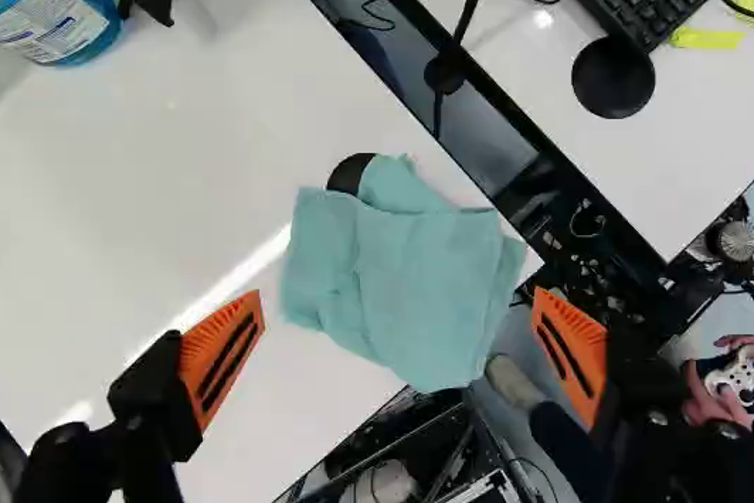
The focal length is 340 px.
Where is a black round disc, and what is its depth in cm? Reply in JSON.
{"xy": [612, 74], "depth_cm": 35.2}
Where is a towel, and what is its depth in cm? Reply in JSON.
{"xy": [401, 274], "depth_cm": 32.4}
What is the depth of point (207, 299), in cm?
36.8
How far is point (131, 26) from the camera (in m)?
0.378
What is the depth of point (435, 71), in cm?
37.7
